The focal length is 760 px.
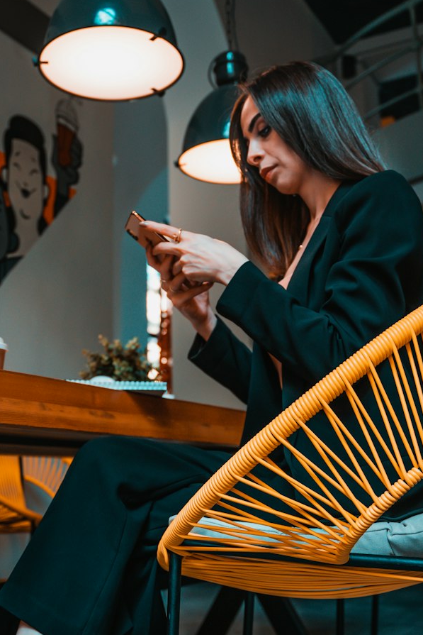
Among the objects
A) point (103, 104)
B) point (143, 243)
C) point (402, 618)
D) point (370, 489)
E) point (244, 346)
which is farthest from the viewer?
point (103, 104)

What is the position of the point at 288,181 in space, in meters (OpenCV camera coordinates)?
(0.13, -0.22, 1.29)

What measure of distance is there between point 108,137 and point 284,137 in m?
3.80

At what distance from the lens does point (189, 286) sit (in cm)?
124

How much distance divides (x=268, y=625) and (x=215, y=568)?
2.09 meters

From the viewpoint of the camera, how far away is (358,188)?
3.57 ft

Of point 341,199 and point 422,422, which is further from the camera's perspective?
point 341,199

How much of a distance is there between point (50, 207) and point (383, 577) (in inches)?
142

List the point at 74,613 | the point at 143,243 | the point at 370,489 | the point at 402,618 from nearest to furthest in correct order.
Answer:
the point at 370,489
the point at 74,613
the point at 143,243
the point at 402,618

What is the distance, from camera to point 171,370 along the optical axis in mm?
5087

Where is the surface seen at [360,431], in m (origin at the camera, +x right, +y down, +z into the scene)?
(0.20, 0.15, 0.99)

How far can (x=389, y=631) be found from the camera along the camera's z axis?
2.67 meters

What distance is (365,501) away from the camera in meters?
0.98

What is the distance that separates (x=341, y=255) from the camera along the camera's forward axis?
110cm

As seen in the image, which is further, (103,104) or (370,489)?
(103,104)

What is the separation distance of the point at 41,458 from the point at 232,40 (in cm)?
277

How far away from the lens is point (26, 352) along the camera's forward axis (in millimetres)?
3913

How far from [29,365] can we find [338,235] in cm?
305

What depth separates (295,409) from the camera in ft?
2.82

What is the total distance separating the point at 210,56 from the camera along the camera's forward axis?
5278mm

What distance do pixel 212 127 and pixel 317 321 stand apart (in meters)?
2.13

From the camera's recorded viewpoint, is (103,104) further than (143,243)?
Yes

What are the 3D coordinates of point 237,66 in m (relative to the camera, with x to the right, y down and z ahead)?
(0.10, -1.04, 3.25)
